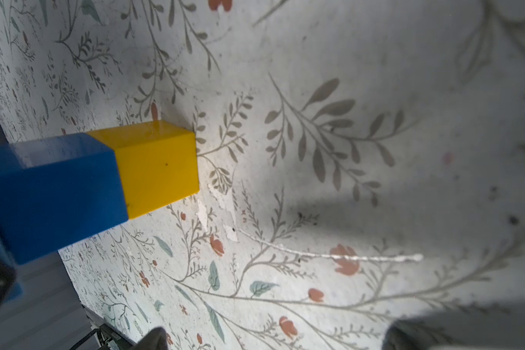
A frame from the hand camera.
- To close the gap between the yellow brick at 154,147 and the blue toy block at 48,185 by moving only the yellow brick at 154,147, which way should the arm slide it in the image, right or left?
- Left.
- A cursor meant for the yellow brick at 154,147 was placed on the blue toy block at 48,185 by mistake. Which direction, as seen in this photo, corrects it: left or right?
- Right.
